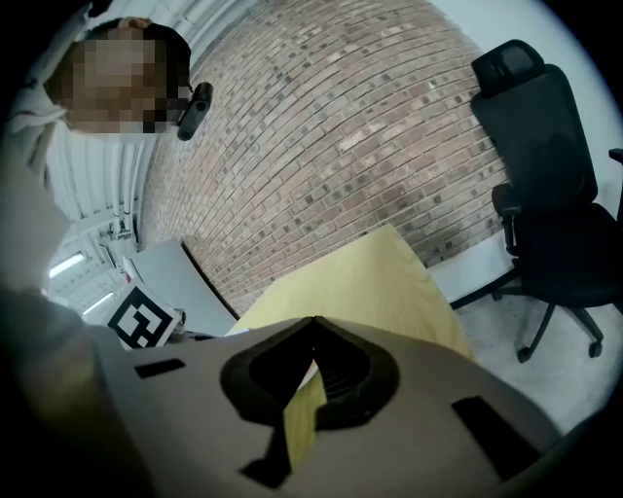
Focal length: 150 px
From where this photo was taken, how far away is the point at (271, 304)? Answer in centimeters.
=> Approx. 45.8 centimeters
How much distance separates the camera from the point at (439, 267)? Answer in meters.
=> Approx. 0.631 meters
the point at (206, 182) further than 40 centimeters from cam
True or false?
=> True
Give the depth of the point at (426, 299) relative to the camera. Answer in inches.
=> Approx. 5.9 inches
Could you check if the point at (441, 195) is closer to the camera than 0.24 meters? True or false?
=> False
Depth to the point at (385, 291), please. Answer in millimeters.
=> Approx. 215 millimeters
